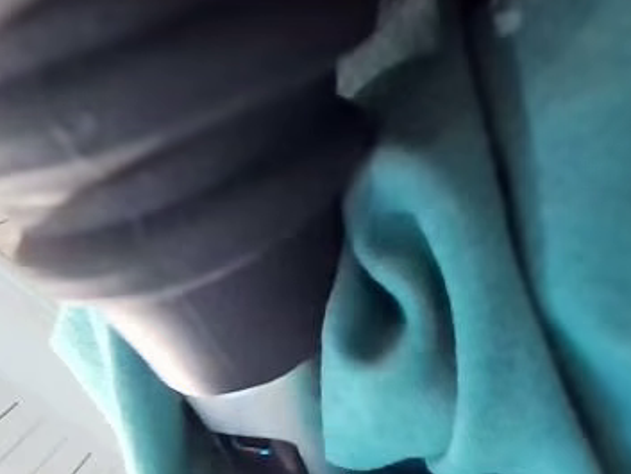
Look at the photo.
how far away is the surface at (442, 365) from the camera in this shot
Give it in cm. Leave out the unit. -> 6.2
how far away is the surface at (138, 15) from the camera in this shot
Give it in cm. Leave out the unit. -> 5.7
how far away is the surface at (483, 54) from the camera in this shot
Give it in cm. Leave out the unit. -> 5.9
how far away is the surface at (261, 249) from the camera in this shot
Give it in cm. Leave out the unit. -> 6.7
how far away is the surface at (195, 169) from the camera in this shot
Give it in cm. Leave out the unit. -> 6.3
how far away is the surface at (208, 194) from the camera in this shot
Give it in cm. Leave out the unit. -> 6.4
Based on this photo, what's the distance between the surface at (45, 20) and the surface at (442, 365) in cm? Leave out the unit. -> 5.4
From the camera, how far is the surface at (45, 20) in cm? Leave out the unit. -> 5.6
